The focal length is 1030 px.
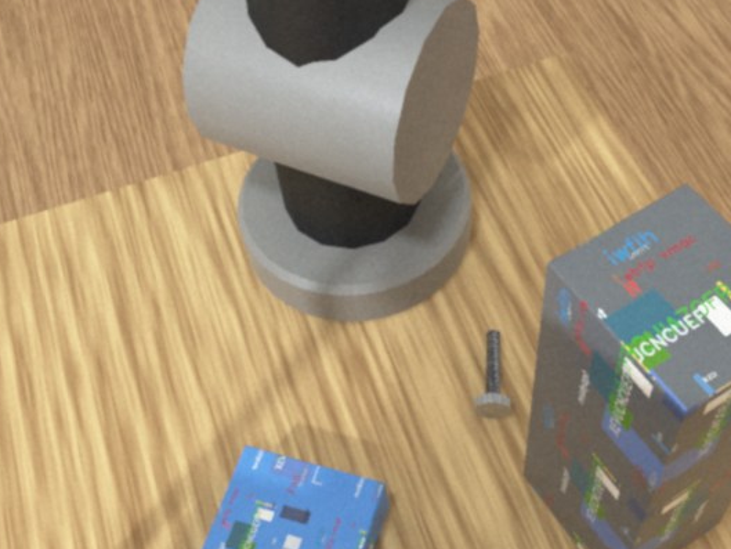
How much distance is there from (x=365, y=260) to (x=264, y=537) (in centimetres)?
16.2

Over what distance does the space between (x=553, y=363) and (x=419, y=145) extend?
0.138 metres

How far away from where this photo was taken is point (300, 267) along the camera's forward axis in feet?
1.875

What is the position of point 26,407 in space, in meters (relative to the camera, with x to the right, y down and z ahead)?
(-0.188, 0.074, 0.575)

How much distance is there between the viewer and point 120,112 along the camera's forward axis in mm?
1664

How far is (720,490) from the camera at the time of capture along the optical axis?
1.474 feet

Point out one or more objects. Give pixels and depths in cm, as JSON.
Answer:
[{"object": "box", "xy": [659, 380], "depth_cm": 34.1}, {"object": "bolt", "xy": [492, 394], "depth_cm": 53.5}]

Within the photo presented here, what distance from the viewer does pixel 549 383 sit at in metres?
0.430

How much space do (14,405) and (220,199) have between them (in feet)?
0.574

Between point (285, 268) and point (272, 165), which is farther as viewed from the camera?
point (272, 165)

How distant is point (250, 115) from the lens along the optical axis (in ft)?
1.617

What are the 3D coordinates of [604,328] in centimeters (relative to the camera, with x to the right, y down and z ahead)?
(8.3, 1.9, 35.6)

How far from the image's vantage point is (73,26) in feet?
5.871

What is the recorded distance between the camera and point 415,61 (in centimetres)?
45.5

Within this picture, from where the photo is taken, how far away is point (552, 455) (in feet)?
1.547

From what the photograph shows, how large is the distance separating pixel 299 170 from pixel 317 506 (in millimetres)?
169
